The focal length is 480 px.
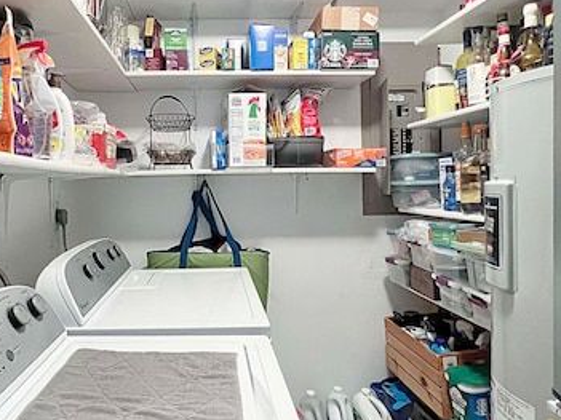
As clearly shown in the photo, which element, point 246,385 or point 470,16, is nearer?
point 246,385

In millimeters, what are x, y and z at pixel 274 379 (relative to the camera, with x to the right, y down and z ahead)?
(-16, 313, 890)

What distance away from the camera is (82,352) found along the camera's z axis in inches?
39.2

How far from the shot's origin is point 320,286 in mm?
2531

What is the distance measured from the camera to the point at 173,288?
1.63 m

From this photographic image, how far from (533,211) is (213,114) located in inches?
61.3

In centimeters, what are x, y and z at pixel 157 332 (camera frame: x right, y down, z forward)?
(-31, 30, 115)

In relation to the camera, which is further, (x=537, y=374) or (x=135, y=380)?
(x=537, y=374)

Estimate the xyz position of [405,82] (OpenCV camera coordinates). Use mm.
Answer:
(582, -617, 2481)

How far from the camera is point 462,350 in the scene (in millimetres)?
2053

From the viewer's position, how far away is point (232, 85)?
92.2 inches

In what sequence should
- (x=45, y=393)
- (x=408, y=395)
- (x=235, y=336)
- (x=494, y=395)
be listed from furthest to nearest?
(x=408, y=395), (x=494, y=395), (x=235, y=336), (x=45, y=393)

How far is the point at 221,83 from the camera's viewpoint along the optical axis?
2315mm

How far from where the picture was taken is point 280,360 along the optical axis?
2504mm

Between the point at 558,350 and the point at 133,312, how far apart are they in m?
0.98

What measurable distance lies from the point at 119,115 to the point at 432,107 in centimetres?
145

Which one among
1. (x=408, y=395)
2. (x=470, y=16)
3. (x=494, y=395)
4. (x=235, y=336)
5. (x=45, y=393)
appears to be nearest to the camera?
(x=45, y=393)

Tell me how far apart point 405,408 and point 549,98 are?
1.65 meters

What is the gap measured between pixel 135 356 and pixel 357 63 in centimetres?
166

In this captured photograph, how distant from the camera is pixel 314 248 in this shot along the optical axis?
2.52m

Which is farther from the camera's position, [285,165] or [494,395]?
[285,165]

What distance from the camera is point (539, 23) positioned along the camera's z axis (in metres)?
1.62

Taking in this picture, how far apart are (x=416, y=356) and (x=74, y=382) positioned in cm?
167
